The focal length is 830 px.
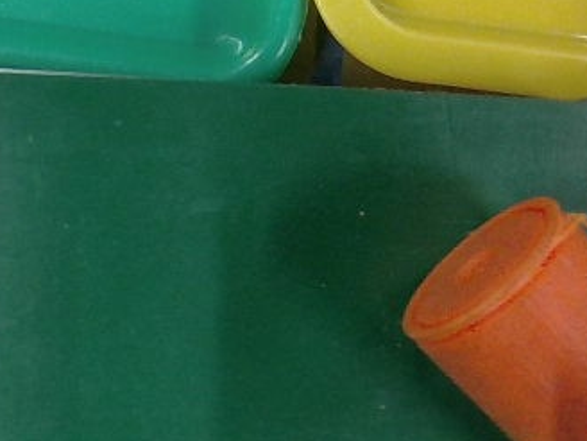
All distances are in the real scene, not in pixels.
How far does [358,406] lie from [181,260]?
0.062 m

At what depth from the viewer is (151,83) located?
210 millimetres

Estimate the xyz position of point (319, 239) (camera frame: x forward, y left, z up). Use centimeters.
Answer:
(22.1, -0.7, -0.5)

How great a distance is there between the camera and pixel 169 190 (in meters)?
0.214

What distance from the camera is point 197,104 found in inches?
8.37

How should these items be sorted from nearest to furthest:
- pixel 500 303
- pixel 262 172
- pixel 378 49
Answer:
pixel 500 303
pixel 262 172
pixel 378 49

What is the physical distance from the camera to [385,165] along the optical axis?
222mm

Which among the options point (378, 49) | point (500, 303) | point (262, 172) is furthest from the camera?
point (378, 49)

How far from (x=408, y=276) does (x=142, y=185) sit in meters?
0.074

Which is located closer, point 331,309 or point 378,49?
point 331,309

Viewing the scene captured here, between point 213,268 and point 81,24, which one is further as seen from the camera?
point 81,24

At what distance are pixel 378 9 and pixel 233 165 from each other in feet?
0.250

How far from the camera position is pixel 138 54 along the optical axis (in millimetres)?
259

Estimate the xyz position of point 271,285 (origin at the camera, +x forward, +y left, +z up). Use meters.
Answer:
(0.220, 0.006, -0.017)

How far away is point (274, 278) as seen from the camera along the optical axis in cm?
22.0

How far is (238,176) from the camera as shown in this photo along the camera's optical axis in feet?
0.708

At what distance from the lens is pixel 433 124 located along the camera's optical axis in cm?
22.2

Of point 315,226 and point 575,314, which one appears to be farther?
point 315,226

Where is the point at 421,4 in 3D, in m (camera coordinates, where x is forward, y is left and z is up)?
(0.288, -0.041, 0.070)

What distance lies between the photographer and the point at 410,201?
0.733 ft

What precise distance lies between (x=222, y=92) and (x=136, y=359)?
7.3 cm

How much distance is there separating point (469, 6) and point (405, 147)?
3.58 inches
